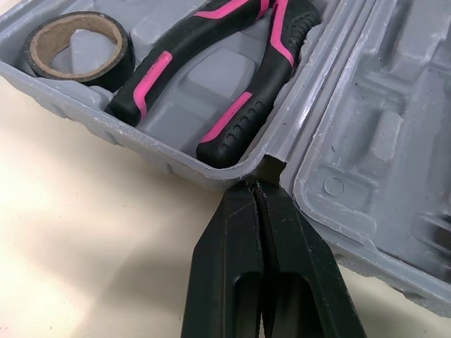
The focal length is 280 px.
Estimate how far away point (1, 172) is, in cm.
10.3
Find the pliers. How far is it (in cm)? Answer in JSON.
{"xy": [221, 17], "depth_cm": 12.5}
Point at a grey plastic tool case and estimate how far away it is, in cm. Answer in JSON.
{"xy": [357, 127], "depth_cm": 11.5}
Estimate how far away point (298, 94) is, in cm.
10.5
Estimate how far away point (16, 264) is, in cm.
9.1
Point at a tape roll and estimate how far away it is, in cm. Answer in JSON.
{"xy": [51, 38], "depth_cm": 12.2}
